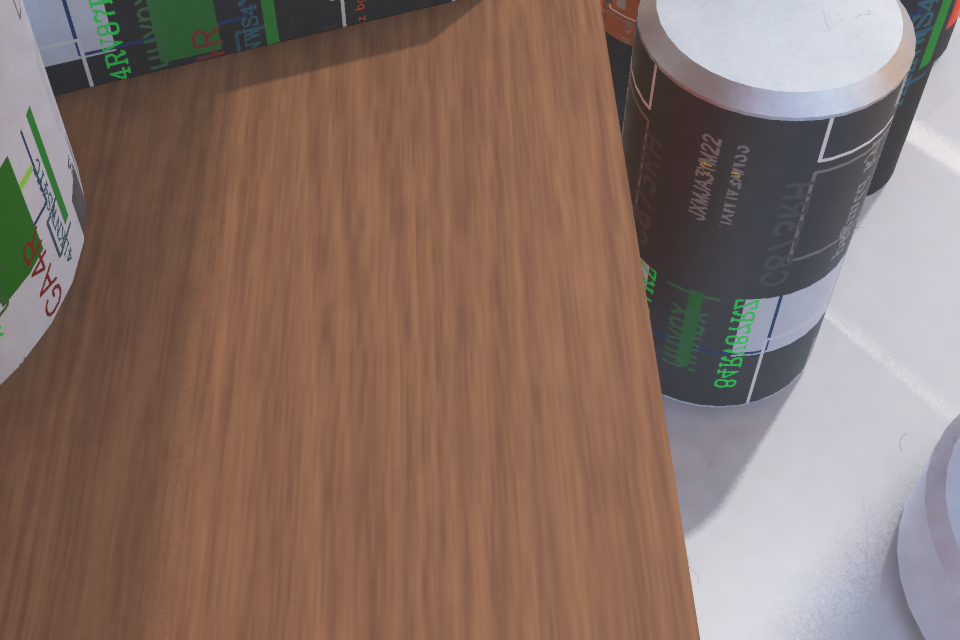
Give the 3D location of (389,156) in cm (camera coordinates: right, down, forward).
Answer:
(-1.4, -2.5, 20.0)

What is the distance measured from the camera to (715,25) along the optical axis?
0.30 metres

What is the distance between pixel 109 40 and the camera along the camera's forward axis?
20.3 centimetres

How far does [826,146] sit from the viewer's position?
0.973 feet

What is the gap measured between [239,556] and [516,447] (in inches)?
1.48

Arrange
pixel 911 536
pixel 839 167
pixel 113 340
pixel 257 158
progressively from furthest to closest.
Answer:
pixel 911 536, pixel 839 167, pixel 257 158, pixel 113 340

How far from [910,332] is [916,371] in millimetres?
15

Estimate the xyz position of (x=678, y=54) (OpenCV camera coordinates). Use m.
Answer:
(0.046, -0.061, 0.296)

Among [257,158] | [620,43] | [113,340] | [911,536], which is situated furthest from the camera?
[620,43]

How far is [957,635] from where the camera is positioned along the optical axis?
0.32 metres

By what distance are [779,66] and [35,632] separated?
0.684ft

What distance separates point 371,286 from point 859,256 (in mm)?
275

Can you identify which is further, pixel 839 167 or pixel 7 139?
pixel 839 167

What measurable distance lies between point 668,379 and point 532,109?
180 mm

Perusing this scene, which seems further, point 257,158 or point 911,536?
point 911,536

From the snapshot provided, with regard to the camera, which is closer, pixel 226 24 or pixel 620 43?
pixel 226 24

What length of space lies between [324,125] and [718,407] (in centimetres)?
20.5

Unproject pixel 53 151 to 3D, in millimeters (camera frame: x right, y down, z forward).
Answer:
(-55, -22, 167)

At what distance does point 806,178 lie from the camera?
30.4cm

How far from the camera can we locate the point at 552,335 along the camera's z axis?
17.8cm

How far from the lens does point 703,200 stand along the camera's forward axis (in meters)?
0.31

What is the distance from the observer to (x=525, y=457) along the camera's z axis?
166 millimetres

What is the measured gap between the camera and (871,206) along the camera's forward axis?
0.43 m
